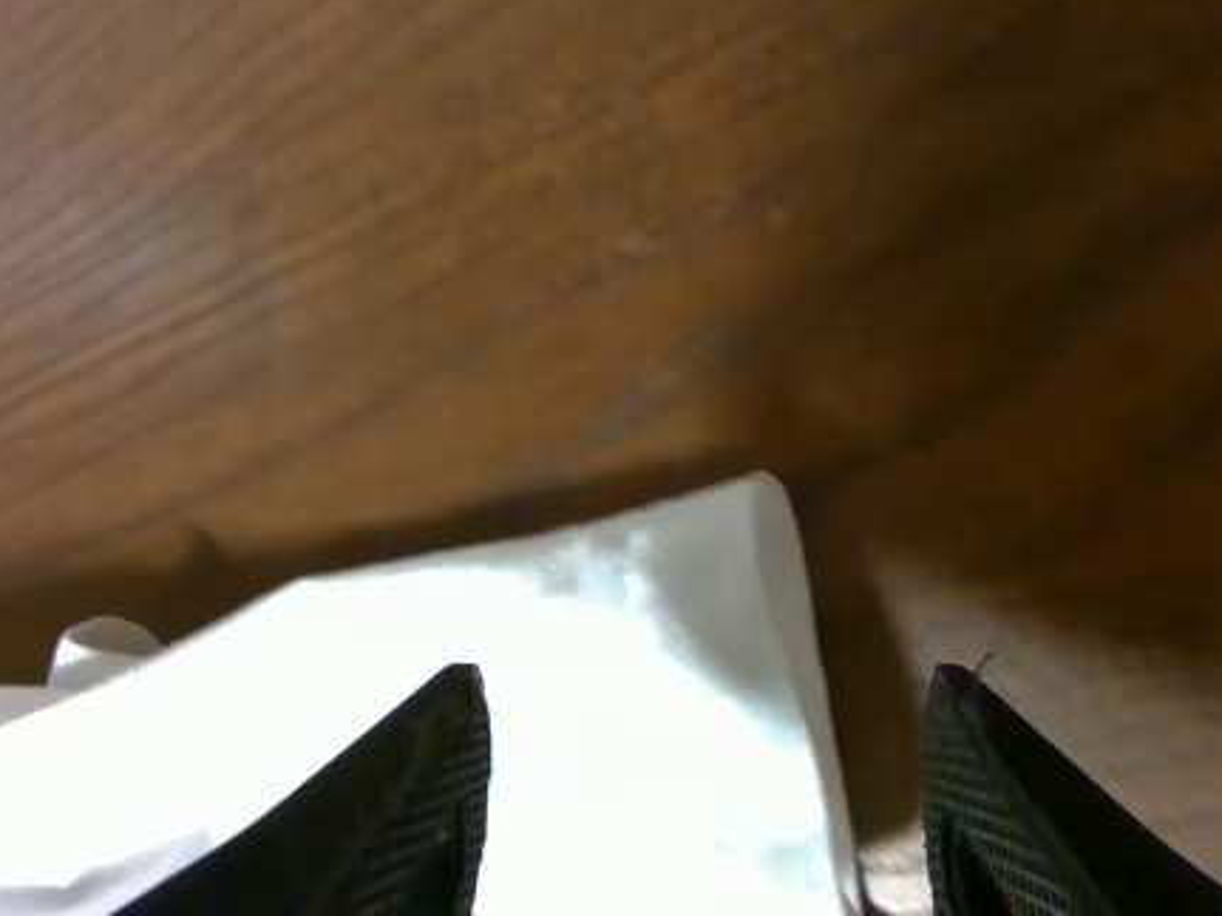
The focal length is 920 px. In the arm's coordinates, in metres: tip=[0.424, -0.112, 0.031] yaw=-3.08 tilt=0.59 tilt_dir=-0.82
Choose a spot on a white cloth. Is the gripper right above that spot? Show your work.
White cloth: at (12, 801)
Spot straight below the gripper: (813, 650)
Offset right in the picture: about -0.168 m
Offset up in the picture: about -0.047 m
Picture right, in the arm's axes = (cos(yaw), sin(yaw)) = (cos(-3.08), sin(-3.08)) = (-0.998, -0.062)
Picture up, in the arm's axes = (-sin(yaw), cos(yaw)) = (0.062, -0.998)
Move = offset right * picture right + offset up * picture up = -0.168 * (-0.998, -0.062) + (-0.047) * (0.062, -0.998) = (0.165, 0.057) m
New position = tip + move = (0.424, -0.112) + (0.165, 0.057) = (0.589, -0.055) m
Distance to move = sqrt(0.165^2 + 0.057^2) = 0.175 m
Lined up (within 0.02 m)? 0.175 >= 0.02, so no
